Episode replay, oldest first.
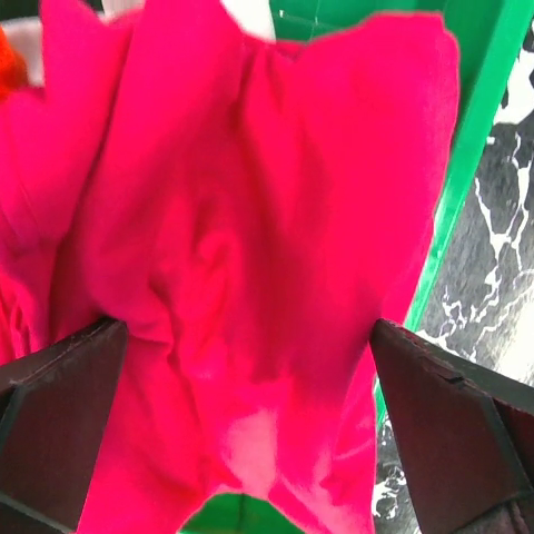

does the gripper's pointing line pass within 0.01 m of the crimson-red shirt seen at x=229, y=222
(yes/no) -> no
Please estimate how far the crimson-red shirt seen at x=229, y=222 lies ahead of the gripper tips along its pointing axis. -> 0.026 m
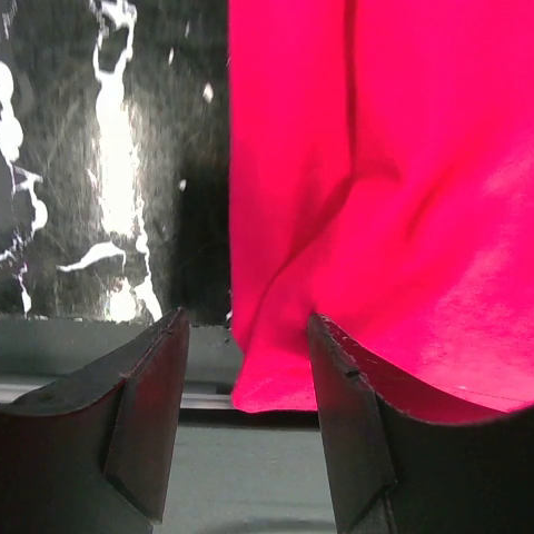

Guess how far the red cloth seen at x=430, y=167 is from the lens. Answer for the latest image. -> 0.135 m
